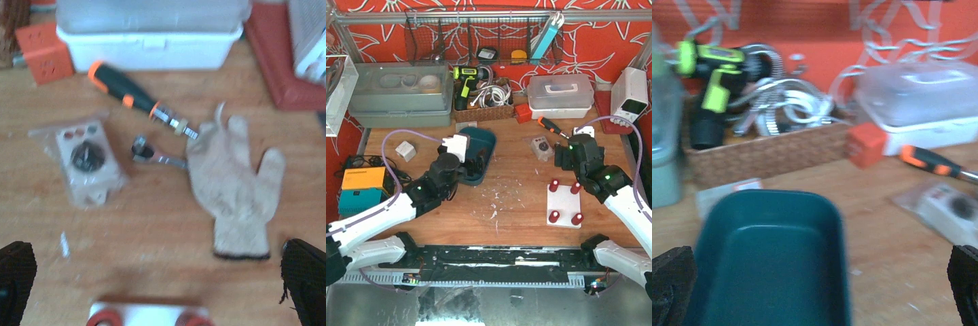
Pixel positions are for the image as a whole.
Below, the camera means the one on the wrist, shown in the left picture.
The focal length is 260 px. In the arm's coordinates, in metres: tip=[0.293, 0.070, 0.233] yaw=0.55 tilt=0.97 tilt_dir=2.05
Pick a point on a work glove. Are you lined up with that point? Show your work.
Work glove: pixel (236, 181)
Where the gripper would land, going straight down: (140, 287)
Offset right in the image ≈ 0.115 m
Offset up in the image ≈ 0.121 m
Image right, in the arm's axes = (cos(yaw), sin(yaw)) = (cos(0.55), sin(0.55)) = (0.853, 0.523)
Image up, in the arm's axes = (-sin(yaw), cos(yaw)) = (-0.523, 0.853)
Move = offset right * image right + offset up * image up = 0.115 * (0.853, 0.523) + 0.121 * (-0.523, 0.853) = (0.035, 0.163) m
Target = tip + move = (0.293, 0.070) + (0.035, 0.163) = (0.328, 0.233) m
Length of the move = sqrt(0.035^2 + 0.163^2) = 0.167 m
Lined up (within 0.02 m)? 0.167 >= 0.02, so no
